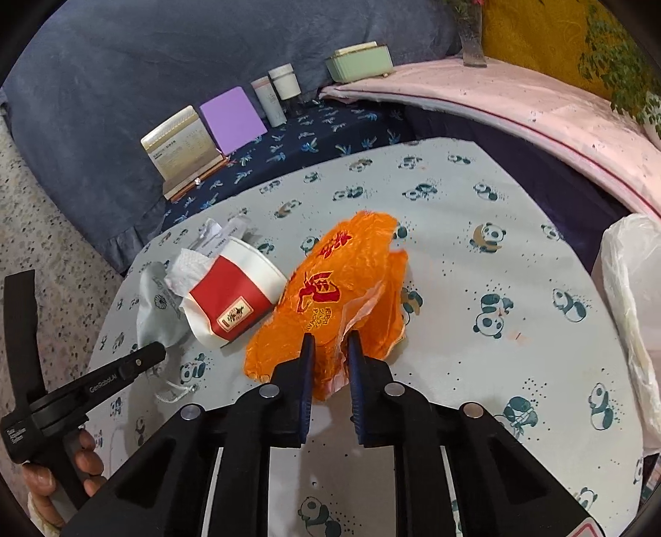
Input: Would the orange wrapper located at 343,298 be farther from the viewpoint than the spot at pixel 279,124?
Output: no
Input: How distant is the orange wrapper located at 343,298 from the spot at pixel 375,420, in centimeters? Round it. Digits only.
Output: 7
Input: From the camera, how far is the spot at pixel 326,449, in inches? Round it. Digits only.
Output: 5
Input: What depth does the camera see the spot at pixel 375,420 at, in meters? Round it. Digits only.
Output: 0.07
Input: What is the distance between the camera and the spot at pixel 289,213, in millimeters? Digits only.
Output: 304
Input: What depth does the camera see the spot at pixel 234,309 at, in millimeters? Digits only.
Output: 179
